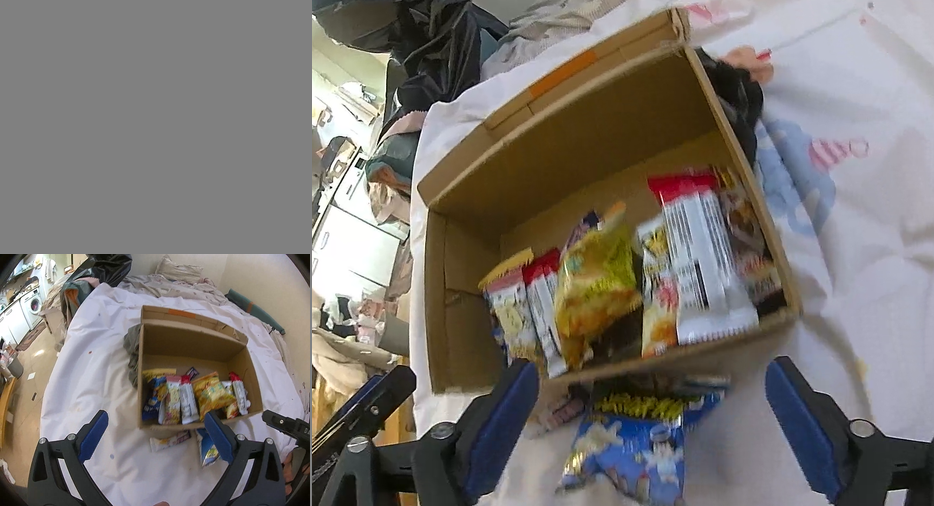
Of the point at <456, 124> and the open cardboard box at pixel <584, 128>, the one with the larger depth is the point at <456, 124>.
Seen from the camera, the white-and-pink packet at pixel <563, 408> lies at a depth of 25.3 centimetres.
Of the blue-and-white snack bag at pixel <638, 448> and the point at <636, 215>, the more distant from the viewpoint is the point at <636, 215>.
